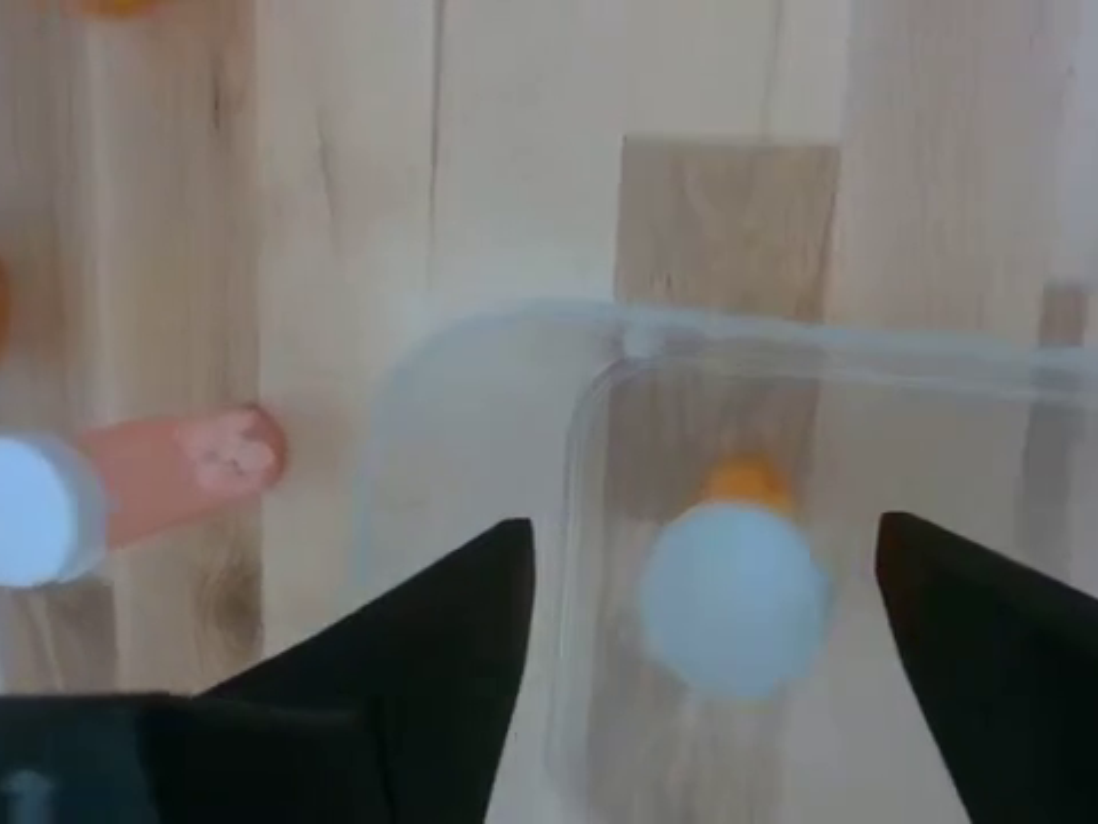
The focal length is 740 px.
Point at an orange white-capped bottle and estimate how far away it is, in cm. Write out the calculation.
Location: (730, 582)
Opposite edges: (641, 576), (826, 576)
Span in the image = 826 − 641 = 185 px
True span ≈ 2.5 cm
Depth = focal length × true span / span in the image = 740 × 2.5 / 185 = 10.0 cm
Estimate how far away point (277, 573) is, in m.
0.187
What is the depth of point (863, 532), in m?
0.164
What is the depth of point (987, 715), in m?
0.077
